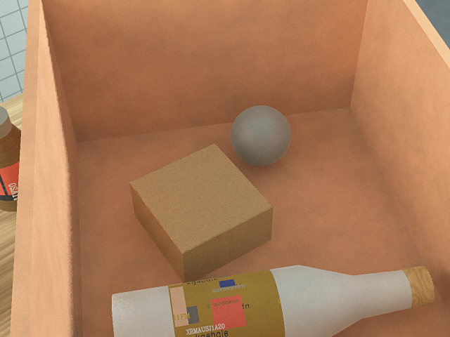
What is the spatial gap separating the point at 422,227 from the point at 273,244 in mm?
124

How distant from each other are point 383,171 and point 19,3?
605 mm

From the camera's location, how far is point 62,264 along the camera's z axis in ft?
1.463

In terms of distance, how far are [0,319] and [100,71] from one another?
230mm

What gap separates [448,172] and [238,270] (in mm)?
184

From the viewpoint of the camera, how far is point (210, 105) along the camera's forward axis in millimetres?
640

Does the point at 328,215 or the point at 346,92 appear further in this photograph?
the point at 346,92

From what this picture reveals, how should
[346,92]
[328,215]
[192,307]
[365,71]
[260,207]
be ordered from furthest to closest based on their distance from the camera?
[346,92], [365,71], [328,215], [260,207], [192,307]

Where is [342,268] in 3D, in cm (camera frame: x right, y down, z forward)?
(9.7, 8.3, 53.6)

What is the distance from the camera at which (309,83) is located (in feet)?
2.108

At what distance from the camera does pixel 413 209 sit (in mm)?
547

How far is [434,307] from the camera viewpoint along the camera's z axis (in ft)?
1.670

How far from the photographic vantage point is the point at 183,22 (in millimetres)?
566

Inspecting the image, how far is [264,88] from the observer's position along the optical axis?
0.637 meters

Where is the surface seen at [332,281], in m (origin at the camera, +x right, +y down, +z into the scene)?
(0.077, 0.081, 0.464)

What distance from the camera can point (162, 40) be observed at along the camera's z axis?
57.5cm
